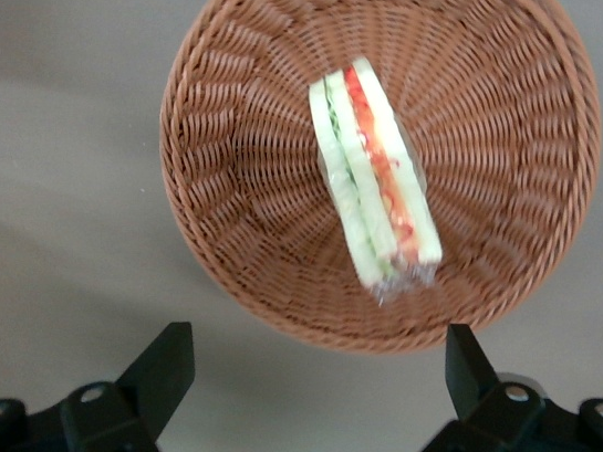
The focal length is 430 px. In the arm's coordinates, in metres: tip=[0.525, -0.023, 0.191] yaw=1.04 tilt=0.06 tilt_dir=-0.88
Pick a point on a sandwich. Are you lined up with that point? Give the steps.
Sandwich: pixel (374, 182)
Going straight down, the gripper lands at: (343, 203)
Error right in the picture ≈ 0.022 m
Error up in the picture ≈ 0.037 m
Picture right, in the arm's axes = (cos(yaw), sin(yaw)) = (cos(1.04), sin(1.04)) = (0.506, 0.862)
Picture up, in the arm's axes = (-sin(yaw), cos(yaw)) = (-0.862, 0.506)
Move = error right · picture right + error up · picture up = 0.022 · (0.506, 0.862) + 0.037 · (-0.862, 0.506) = (-0.021, 0.038) m
New position = tip + move = (0.525, -0.023) + (-0.021, 0.038) = (0.504, 0.015) m
Length of the move = √((-0.021)² + 0.038²) = 0.043 m
Lined up (within 0.02 m)? 0.043 ≥ 0.02, so no
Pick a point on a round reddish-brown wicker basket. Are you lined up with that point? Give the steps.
Round reddish-brown wicker basket: pixel (242, 199)
Going straight down, the gripper lands at: (343, 203)
Error right in the picture ≈ -0.078 m
Error up in the picture ≈ 0.007 m
Picture right, in the arm's axes = (cos(yaw), sin(yaw)) = (cos(1.04), sin(1.04)) = (0.506, 0.862)
Picture up, in the arm's axes = (-sin(yaw), cos(yaw)) = (-0.862, 0.506)
Move = error right · picture right + error up · picture up = -0.078 · (0.506, 0.862) + 0.007 · (-0.862, 0.506) = (-0.046, -0.064) m
New position = tip + move = (0.525, -0.023) + (-0.046, -0.064) = (0.479, -0.087) m
Length of the move = √((-0.046)² + (-0.064)²) = 0.079 m
Lined up (within 0.02 m)? 0.079 ≥ 0.02, so no
